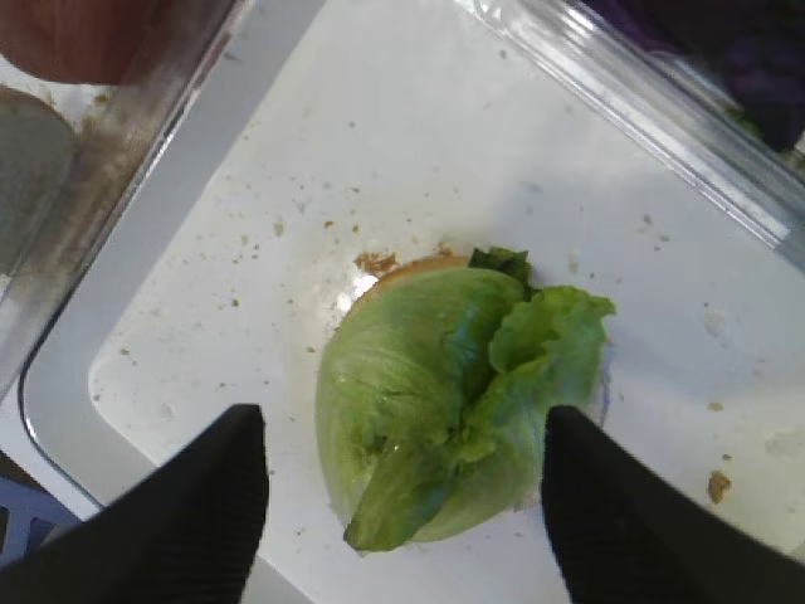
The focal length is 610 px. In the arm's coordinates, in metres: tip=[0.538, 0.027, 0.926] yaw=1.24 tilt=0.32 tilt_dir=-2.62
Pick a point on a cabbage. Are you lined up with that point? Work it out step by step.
Cabbage: at (445, 370)
Spot straight below the gripper: (450, 370)
Offset right in the picture ≈ -0.001 m
Offset up in the picture ≈ 0.000 m
Picture right, in the arm's axes = (cos(yaw), sin(yaw)) = (cos(1.24), sin(1.24)) = (0.325, 0.946)
Picture up, in the arm's axes = (-sin(yaw), cos(yaw)) = (-0.946, 0.325)
Move = offset right × picture right + offset up × picture up = -0.001 × (0.325, 0.946) + 0.000 × (-0.946, 0.325) = (0.000, -0.001) m
New position = tip + move = (0.538, 0.027) + (0.000, -0.001) = (0.538, 0.026) m
Length of the move = √(0.000² + (-0.001)²) = 0.001 m
Lined up (within 0.02 m)? 0.001 < 0.02, so yes
